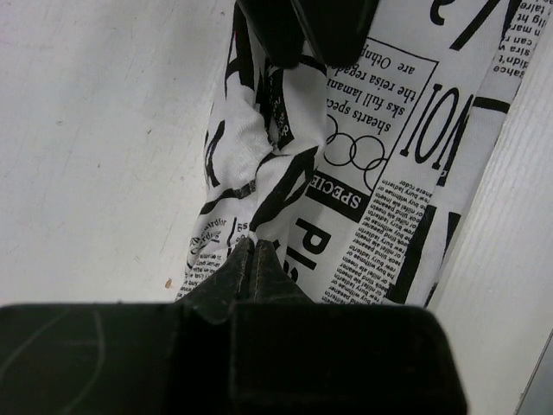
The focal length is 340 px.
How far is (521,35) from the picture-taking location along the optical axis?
17.6cm

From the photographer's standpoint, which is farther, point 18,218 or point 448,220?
point 18,218

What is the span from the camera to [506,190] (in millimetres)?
176

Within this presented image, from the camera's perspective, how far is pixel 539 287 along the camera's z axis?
0.170 metres

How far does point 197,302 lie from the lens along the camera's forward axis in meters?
0.080

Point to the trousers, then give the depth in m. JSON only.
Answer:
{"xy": [380, 156], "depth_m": 0.188}

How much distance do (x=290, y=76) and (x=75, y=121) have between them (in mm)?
179

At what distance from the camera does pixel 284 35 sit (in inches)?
5.97

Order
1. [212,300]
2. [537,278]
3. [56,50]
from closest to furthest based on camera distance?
[212,300] → [537,278] → [56,50]

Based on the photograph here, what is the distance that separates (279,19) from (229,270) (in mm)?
113

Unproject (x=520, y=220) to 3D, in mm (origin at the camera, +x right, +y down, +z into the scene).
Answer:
(130, 5, 174)

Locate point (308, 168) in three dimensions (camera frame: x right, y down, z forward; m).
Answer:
(0.018, -0.020, 0.157)

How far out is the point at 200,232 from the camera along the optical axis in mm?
179

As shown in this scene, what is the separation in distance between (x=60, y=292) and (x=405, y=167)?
25.3 centimetres

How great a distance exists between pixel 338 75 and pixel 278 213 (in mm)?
99

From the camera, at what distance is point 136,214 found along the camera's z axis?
0.773 feet

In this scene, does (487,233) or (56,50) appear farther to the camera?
(56,50)

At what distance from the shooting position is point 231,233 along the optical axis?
163mm
